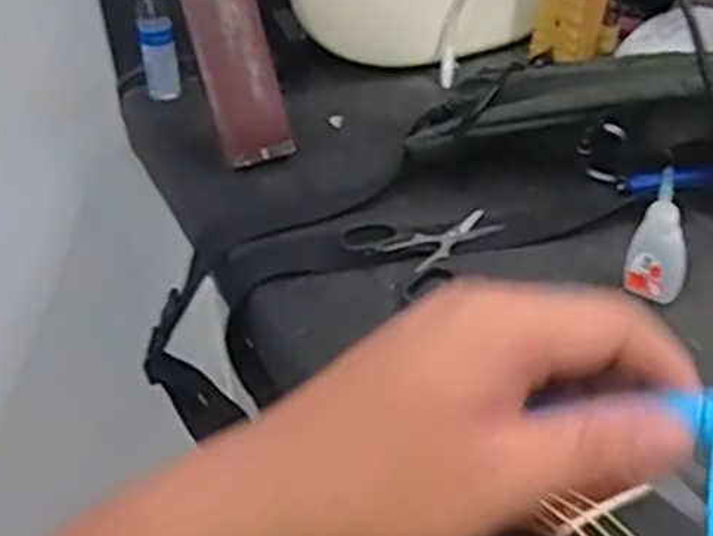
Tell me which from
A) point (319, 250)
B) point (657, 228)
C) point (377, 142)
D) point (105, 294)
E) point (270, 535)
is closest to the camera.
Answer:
point (270, 535)

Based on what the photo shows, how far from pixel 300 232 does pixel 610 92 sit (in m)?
0.233

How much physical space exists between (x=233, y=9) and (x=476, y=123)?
0.201 metres

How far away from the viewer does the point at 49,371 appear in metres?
1.074

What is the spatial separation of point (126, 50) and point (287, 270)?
320mm

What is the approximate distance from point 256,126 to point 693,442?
49.9 cm

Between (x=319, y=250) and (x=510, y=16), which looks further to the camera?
(x=510, y=16)

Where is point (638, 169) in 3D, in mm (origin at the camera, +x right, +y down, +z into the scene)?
(197, -69, 646)

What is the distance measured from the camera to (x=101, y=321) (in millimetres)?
1049

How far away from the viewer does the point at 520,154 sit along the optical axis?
2.263 feet

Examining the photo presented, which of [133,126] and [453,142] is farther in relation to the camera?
[133,126]

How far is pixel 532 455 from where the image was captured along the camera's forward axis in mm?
268

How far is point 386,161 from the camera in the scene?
0.723m

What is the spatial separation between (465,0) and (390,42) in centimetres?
7.7

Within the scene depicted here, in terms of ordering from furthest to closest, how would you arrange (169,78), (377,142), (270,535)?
(169,78)
(377,142)
(270,535)

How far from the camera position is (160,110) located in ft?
2.773

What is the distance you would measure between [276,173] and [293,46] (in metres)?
0.175

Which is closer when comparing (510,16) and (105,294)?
(510,16)

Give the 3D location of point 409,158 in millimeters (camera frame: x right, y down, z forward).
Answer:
(39, -80, 683)

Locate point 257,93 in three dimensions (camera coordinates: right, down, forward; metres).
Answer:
(-0.076, -0.134, 0.715)

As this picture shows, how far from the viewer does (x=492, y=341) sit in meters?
0.273

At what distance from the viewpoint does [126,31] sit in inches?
31.49

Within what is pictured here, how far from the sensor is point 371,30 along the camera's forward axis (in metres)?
0.801
